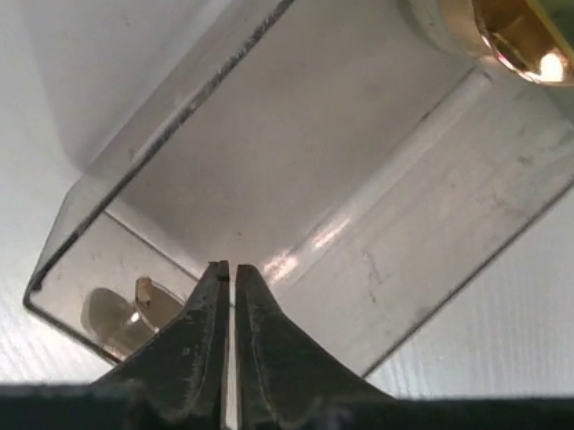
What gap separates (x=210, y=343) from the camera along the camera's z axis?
3.68 inches

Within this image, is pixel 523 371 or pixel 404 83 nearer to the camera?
pixel 404 83

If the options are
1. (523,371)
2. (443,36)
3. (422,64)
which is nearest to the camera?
(443,36)

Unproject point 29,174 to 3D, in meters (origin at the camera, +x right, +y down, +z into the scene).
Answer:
(-0.079, -0.013, 0.177)

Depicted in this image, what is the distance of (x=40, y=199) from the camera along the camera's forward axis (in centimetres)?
18.0

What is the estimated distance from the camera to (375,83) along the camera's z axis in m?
0.19

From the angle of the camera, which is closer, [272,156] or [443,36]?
[443,36]

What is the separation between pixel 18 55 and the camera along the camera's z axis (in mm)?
163

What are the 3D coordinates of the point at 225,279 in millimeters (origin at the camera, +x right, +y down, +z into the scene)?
(-14, 14, 131)

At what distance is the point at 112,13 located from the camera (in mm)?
164

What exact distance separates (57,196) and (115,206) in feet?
0.06

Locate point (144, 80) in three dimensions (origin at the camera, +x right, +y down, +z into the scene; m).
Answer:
(-0.043, -0.040, 0.173)

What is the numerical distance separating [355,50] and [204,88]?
0.05 metres

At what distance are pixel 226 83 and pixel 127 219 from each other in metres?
0.05

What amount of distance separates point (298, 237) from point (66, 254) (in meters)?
0.08

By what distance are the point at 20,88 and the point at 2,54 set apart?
1.1 cm

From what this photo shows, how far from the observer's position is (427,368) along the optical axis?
238 mm

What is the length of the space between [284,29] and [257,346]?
112mm

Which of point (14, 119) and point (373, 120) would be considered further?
point (373, 120)

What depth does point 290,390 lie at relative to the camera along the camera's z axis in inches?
2.94

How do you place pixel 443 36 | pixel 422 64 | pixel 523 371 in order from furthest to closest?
pixel 523 371, pixel 422 64, pixel 443 36

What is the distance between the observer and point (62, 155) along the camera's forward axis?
177 millimetres

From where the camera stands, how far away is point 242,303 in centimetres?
11.4
